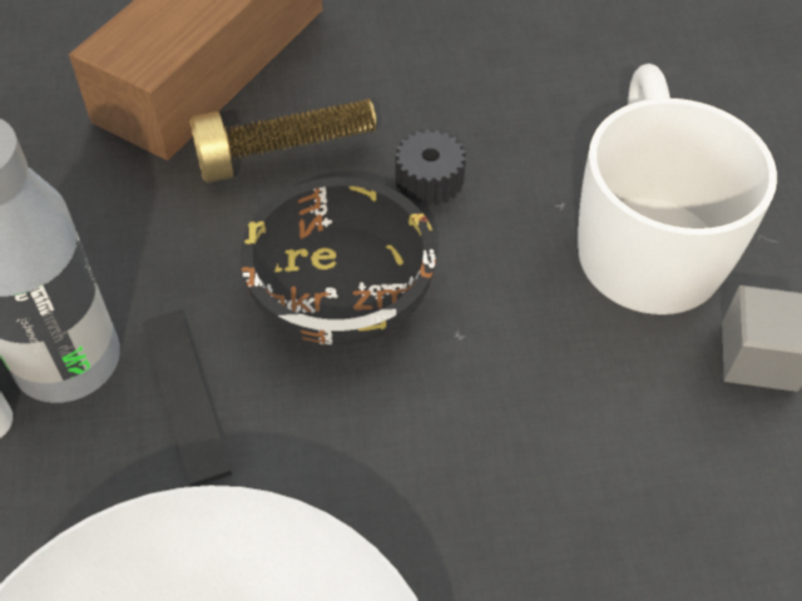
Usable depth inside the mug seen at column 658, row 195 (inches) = 2.1
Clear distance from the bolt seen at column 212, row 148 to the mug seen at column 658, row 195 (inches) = 4.0
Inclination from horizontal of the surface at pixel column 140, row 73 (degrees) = 0
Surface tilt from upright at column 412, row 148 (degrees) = 90
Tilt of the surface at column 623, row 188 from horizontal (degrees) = 82
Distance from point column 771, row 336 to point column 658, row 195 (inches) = 3.8
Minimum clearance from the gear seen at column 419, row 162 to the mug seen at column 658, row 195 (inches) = 2.2
